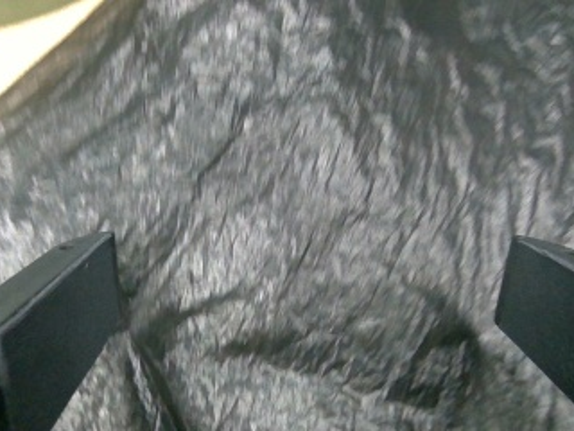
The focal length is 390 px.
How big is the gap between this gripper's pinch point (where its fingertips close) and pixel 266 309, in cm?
3.5

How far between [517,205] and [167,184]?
0.128 metres

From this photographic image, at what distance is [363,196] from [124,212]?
0.285 ft

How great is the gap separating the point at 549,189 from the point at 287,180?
3.82 inches

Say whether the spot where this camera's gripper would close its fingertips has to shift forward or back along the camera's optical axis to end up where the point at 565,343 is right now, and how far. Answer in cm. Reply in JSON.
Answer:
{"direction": "back", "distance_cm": 3.5}

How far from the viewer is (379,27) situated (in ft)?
0.566

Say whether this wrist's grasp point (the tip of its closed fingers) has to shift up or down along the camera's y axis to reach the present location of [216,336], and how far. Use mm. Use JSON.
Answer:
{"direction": "down", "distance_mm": 34}

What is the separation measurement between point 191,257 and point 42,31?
0.118 metres

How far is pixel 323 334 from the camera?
5.29 inches

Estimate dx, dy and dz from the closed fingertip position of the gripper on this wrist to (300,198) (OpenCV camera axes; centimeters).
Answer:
(0.1, -1.3, 3.1)

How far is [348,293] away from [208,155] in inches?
2.83

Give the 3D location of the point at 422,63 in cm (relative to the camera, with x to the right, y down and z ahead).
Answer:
(5.7, -6.5, 16.8)

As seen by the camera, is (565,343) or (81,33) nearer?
(565,343)

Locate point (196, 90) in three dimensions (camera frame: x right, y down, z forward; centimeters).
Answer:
(-3.6, -5.0, 15.4)

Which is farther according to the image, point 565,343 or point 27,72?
point 27,72

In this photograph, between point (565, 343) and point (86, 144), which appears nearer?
point (565, 343)

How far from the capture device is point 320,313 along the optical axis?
135mm

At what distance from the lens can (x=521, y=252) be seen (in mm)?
87

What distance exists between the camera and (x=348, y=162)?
0.487 feet

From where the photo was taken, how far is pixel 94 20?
0.528ft

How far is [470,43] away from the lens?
17.7 centimetres

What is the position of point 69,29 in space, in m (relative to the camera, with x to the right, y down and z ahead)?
(-0.093, -0.079, 0.160)

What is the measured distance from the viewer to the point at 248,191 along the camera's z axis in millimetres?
144

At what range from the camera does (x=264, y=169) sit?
0.147 metres

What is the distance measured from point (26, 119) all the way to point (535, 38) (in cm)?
21.7
